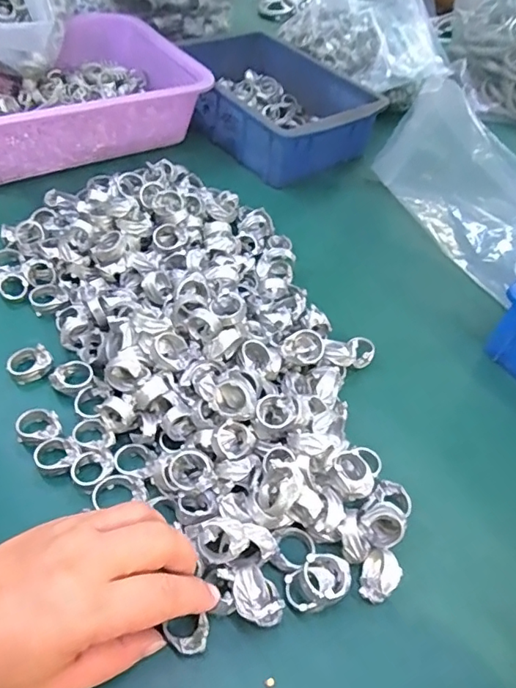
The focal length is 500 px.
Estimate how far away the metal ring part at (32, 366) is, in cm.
36.3
